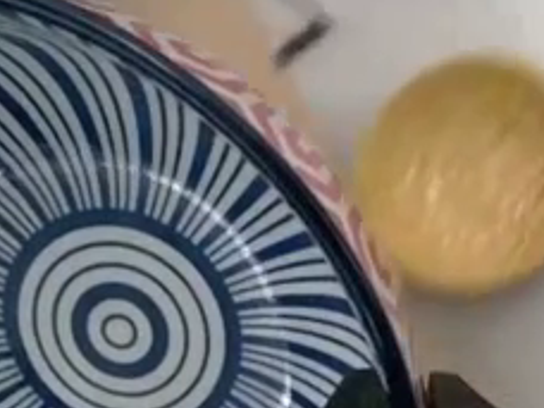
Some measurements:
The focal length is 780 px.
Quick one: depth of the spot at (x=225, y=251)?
13.0 centimetres
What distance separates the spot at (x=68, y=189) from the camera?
13.4 centimetres
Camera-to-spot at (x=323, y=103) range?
49.3 centimetres
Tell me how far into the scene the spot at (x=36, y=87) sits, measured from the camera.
12.4 centimetres
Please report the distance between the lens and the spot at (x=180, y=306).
13.5 centimetres
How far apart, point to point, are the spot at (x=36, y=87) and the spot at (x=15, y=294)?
4.0 centimetres
